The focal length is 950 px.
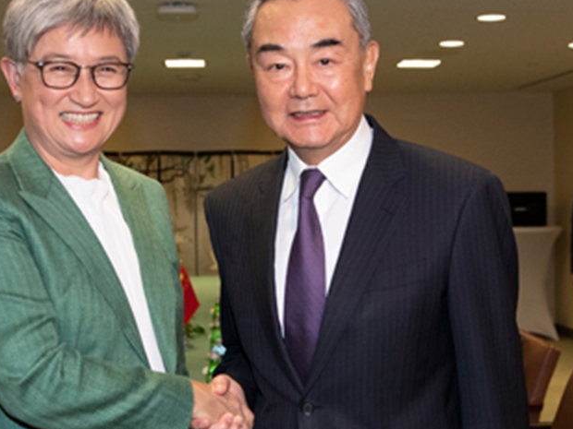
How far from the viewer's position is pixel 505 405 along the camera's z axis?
161 cm

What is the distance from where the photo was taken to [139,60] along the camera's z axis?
9224 mm

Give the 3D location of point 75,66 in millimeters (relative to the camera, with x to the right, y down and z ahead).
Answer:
(-379, -266, 1697)

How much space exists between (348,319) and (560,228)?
1055 cm

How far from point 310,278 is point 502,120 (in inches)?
454

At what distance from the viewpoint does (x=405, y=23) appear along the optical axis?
24.3 ft

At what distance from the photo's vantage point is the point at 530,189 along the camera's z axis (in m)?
12.7

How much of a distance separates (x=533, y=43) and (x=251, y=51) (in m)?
7.25

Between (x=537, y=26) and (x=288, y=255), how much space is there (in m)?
6.38

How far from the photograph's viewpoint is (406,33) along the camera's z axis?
7887 millimetres

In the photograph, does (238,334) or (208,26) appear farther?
(208,26)

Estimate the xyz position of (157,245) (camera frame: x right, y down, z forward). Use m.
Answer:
(-0.25, 0.06, 1.85)

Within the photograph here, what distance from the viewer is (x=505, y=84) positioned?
11.9 metres

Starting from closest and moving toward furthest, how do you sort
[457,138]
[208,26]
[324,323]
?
[324,323] < [208,26] < [457,138]

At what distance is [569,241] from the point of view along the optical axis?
477 inches

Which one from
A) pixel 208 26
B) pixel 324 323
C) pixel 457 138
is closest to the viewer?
pixel 324 323

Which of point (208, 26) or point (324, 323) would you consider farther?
point (208, 26)

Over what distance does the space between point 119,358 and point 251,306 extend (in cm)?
26

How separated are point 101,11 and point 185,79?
9.26 meters

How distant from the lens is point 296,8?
1.69 m

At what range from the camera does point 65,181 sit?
1.77 meters

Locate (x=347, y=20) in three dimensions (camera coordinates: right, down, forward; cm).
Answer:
(11, -34, 172)

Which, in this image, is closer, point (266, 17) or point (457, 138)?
point (266, 17)
